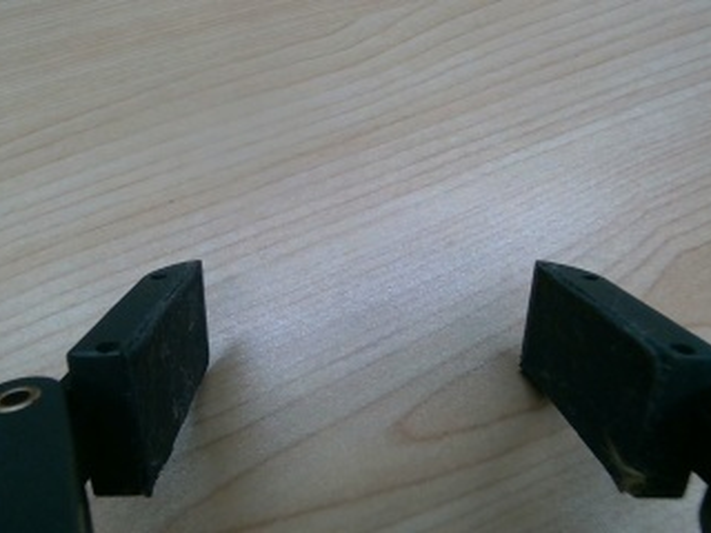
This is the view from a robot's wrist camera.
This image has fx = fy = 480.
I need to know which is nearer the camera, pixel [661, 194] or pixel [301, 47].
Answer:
That would be pixel [661, 194].
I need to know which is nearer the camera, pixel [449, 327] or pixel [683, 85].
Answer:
That would be pixel [449, 327].
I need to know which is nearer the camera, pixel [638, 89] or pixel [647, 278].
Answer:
That would be pixel [647, 278].
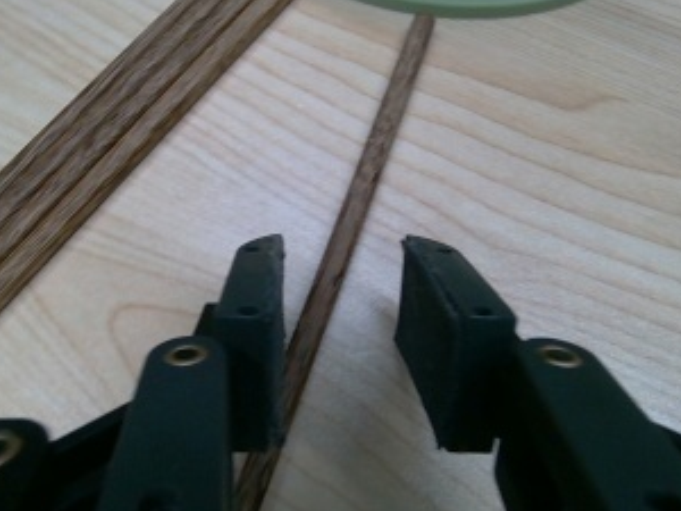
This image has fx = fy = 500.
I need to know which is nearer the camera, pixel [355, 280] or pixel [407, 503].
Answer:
That would be pixel [407, 503].
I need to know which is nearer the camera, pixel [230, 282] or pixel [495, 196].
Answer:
That would be pixel [230, 282].
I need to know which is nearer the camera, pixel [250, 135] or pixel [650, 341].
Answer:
That would be pixel [650, 341].
